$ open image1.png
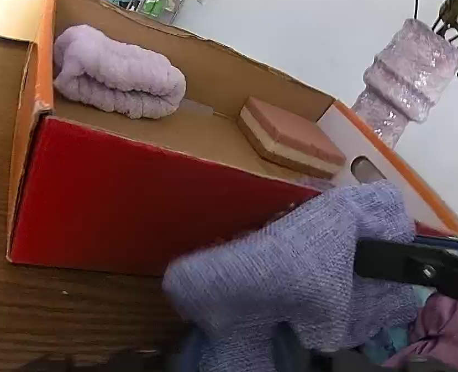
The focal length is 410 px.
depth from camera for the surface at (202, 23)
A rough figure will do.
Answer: About 1721mm
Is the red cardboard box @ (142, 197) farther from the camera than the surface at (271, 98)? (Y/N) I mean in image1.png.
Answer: N
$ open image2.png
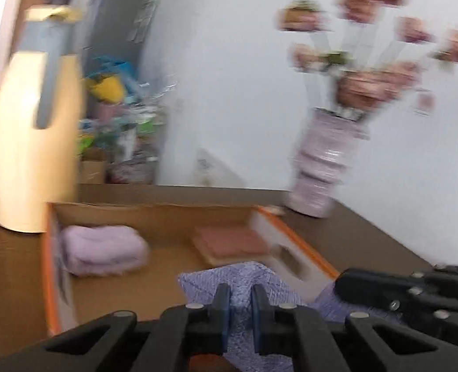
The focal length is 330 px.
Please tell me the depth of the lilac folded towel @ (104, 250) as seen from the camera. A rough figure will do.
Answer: About 363mm
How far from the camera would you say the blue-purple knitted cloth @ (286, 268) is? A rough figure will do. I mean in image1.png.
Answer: About 141mm
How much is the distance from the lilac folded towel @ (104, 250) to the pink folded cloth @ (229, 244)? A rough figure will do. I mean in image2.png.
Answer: About 183mm
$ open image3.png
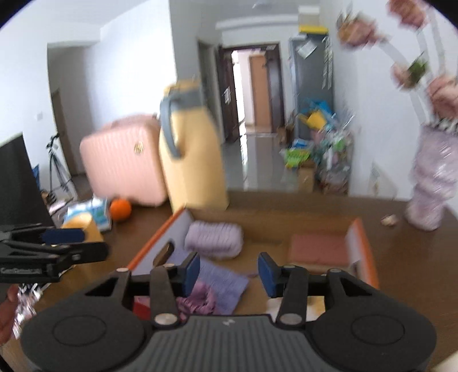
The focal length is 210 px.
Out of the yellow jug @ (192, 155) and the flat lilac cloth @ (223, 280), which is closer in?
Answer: The flat lilac cloth
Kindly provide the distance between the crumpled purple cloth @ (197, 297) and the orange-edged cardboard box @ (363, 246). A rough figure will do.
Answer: About 245mm
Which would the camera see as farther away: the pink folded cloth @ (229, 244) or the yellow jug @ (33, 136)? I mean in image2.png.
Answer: The pink folded cloth
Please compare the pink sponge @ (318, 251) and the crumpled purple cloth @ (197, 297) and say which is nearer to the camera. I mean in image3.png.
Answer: The crumpled purple cloth
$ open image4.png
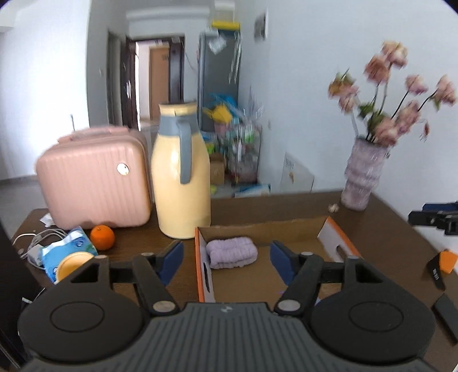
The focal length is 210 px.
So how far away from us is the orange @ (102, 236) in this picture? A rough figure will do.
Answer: About 433mm
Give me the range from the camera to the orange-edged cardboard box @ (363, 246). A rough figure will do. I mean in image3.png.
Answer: About 263mm
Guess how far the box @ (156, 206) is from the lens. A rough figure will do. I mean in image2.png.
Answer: About 445mm
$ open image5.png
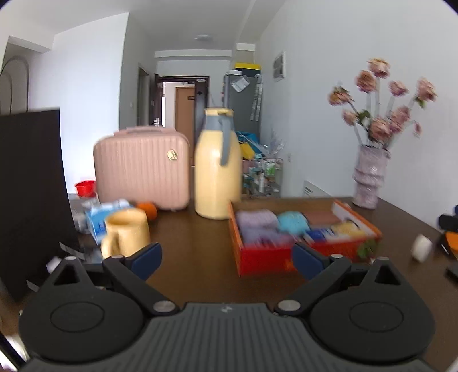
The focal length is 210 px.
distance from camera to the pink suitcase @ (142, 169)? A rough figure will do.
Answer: About 585mm
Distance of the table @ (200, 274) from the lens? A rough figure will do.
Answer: About 380mm
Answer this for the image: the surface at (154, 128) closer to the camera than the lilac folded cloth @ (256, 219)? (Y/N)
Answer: N
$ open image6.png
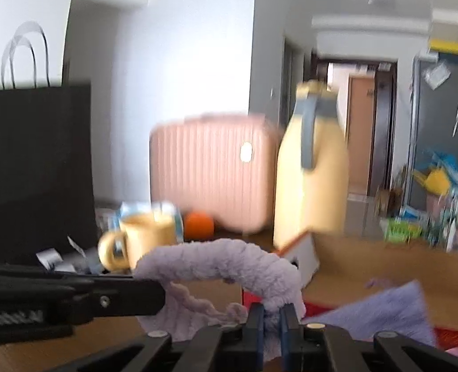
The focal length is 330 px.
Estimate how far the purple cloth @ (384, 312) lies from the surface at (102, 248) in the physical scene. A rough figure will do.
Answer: About 408mm
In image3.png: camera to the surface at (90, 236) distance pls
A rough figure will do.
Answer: About 392mm
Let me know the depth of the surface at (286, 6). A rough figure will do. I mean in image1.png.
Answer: About 1312mm
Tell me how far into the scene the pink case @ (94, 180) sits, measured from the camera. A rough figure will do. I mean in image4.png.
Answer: About 428mm
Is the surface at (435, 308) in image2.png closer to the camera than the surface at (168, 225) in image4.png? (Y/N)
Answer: Y
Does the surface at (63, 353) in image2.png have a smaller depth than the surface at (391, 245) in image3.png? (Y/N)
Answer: Y
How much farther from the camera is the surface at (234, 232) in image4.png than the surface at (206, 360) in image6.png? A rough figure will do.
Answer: 398mm
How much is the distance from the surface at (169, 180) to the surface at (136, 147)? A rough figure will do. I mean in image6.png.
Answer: About 3040mm
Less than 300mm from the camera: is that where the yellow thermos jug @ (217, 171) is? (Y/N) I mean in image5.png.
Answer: N
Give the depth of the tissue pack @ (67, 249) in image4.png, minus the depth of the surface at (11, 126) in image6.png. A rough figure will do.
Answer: -115mm
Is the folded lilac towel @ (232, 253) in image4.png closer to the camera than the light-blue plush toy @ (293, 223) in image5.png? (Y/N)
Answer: Y
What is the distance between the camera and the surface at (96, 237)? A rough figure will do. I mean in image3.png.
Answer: About 413mm
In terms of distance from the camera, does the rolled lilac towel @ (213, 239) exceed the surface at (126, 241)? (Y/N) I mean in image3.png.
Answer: N
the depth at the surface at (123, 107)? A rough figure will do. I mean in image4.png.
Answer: About 3445mm
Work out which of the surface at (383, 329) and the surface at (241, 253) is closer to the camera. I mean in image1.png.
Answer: The surface at (241, 253)
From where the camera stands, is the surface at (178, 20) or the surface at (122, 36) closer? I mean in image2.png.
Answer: The surface at (178, 20)
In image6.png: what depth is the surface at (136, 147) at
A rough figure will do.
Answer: About 3623mm
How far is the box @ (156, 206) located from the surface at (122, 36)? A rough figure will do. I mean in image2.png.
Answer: About 2748mm
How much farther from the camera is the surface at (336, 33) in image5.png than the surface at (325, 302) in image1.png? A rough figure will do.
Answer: 874mm
